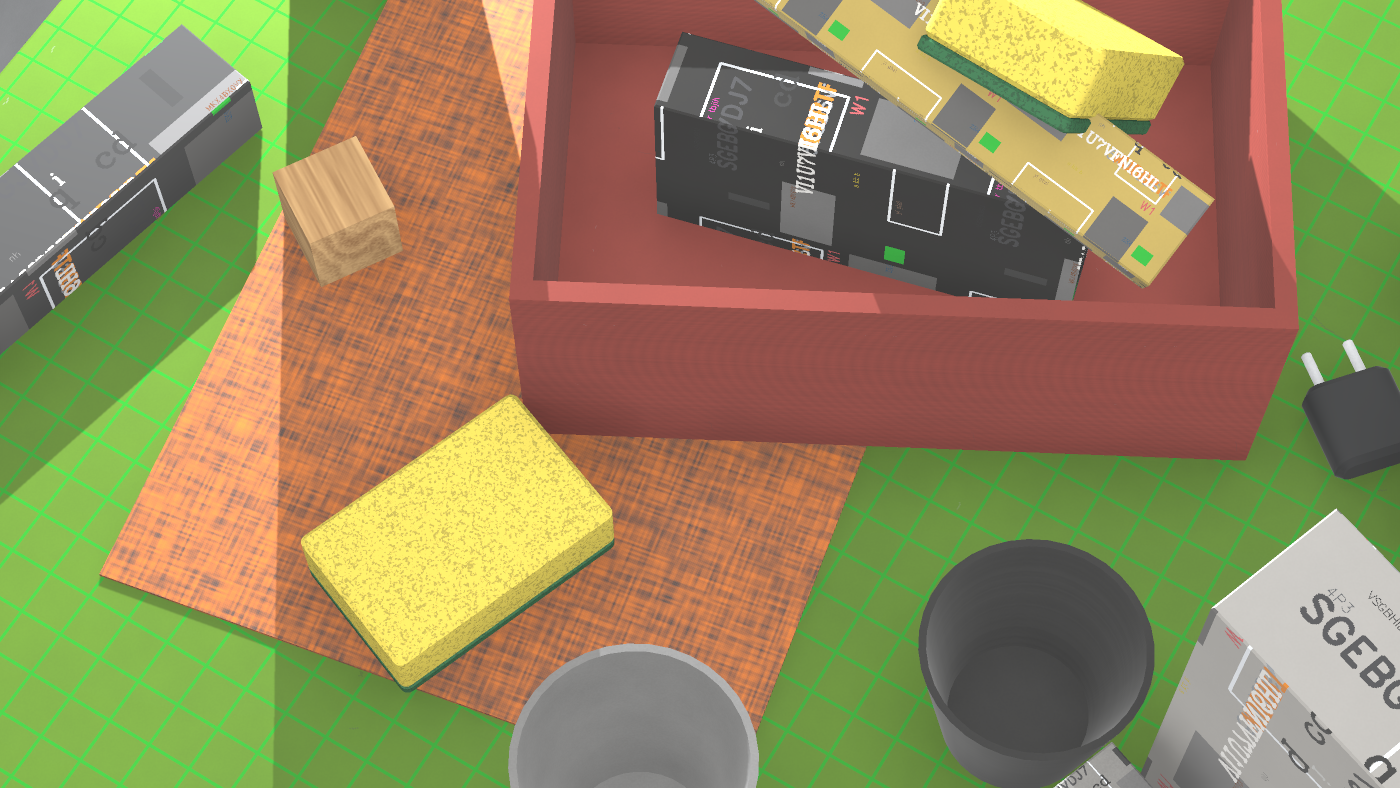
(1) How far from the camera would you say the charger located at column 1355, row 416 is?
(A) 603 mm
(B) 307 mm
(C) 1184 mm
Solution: C
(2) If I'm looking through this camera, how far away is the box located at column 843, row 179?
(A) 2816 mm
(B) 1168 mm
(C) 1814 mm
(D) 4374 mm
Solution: B
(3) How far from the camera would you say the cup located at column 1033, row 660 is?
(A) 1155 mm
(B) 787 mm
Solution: A
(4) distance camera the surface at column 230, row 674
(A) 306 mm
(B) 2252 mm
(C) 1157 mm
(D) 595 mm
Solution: C
